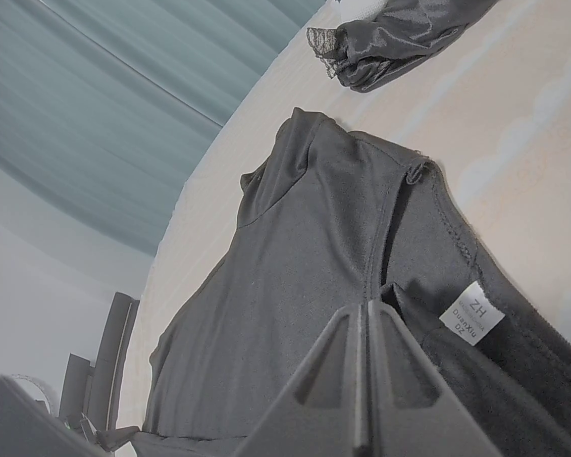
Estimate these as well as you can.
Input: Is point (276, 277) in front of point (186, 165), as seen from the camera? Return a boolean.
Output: True
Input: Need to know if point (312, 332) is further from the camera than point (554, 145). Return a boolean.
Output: True
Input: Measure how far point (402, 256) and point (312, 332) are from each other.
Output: Approximately 0.079 metres.
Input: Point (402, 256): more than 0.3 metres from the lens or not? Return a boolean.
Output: False
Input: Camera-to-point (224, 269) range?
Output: Approximately 0.338 metres.
